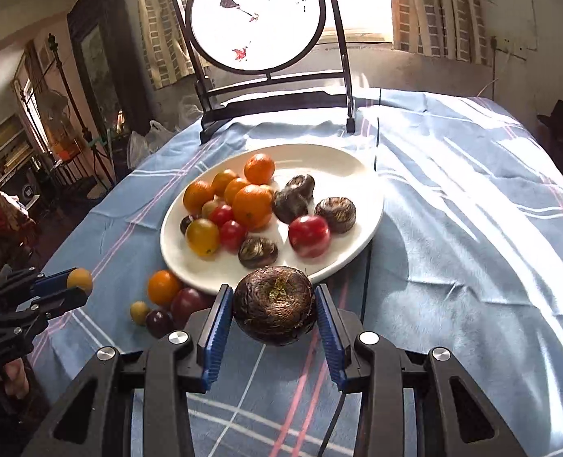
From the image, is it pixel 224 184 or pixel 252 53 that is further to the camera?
pixel 252 53

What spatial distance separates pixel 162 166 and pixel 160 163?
0.67 inches

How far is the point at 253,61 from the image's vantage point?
1.495 ft

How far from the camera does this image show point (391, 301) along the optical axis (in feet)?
0.606

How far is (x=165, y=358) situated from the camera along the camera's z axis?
6.4cm

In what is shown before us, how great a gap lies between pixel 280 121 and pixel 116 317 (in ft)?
1.656

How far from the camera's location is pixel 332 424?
0.127 m

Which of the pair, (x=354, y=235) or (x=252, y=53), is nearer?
(x=354, y=235)

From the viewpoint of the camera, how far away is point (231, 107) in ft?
1.810

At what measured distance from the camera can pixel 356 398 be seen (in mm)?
138

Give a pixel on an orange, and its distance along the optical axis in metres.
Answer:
(164, 287), 0.214 metres

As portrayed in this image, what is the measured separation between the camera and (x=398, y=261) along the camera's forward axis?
0.217m

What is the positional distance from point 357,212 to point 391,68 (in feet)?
3.428

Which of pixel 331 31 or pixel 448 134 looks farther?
pixel 331 31

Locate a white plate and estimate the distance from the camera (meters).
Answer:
[354,167], 0.298 meters

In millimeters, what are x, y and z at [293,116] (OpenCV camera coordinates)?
(30, -267, 553)

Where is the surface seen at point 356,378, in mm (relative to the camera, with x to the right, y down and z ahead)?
(23, 46, 64)

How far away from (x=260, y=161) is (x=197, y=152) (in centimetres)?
24.7

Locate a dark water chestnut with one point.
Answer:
[274, 305]

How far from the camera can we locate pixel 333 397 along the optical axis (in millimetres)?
142
